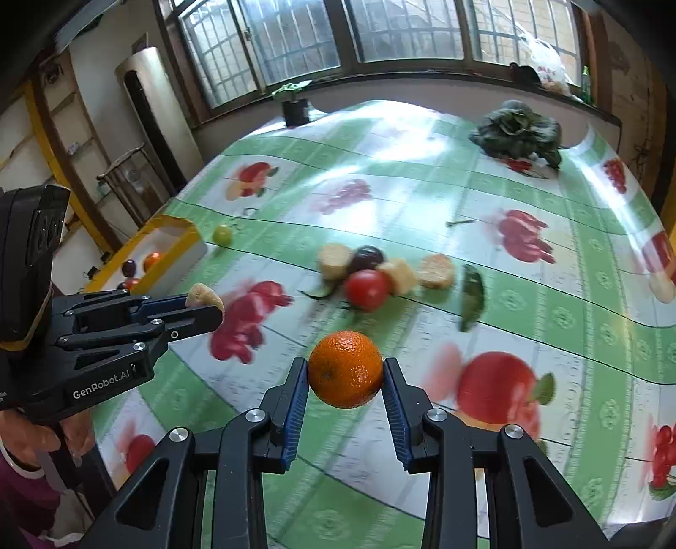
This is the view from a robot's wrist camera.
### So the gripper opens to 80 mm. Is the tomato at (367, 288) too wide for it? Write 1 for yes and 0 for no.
0

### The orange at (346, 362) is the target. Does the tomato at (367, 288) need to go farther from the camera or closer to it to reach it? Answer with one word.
closer

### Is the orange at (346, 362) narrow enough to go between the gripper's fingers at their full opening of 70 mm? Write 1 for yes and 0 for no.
1

